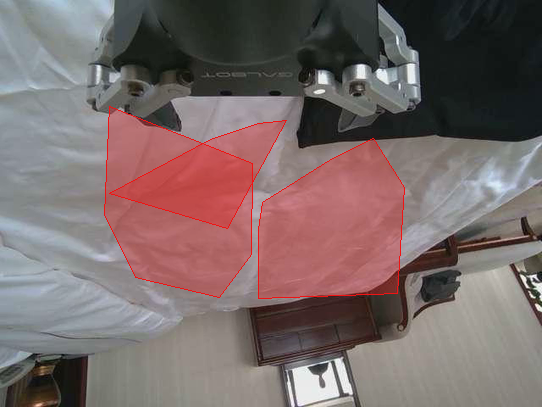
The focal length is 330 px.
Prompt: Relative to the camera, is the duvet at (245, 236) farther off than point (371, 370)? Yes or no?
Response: No

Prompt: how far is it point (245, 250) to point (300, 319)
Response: Roughly 2.5 m

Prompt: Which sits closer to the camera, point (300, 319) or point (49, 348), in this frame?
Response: Point (49, 348)

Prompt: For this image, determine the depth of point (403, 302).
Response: Roughly 3.0 m

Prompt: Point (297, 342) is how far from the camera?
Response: Roughly 3.0 m

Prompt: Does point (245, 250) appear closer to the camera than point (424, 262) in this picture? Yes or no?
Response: Yes

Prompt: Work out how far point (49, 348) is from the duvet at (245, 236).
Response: Roughly 0.8 m

